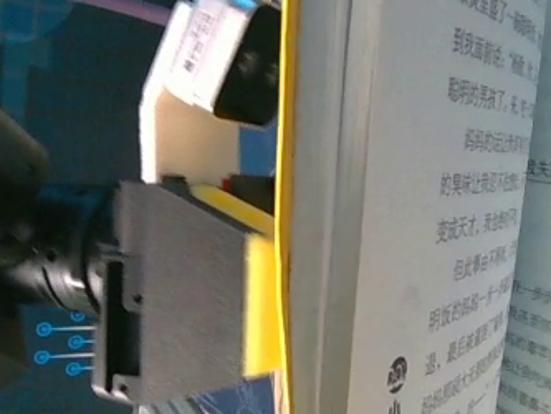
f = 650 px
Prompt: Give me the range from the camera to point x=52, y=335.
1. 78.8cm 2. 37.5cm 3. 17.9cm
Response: 1.

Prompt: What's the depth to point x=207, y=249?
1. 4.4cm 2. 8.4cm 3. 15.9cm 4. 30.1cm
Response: 3.

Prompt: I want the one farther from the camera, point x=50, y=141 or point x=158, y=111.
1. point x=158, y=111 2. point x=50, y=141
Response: 2.

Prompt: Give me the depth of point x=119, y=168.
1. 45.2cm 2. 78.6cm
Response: 2.

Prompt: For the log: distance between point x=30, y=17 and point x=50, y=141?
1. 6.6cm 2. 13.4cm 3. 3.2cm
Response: 2.

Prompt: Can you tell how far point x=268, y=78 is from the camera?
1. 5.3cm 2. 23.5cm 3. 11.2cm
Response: 2.

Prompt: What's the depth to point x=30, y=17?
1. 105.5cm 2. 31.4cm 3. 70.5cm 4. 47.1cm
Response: 3.

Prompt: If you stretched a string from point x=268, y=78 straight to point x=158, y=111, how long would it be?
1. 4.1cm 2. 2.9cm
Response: 1.

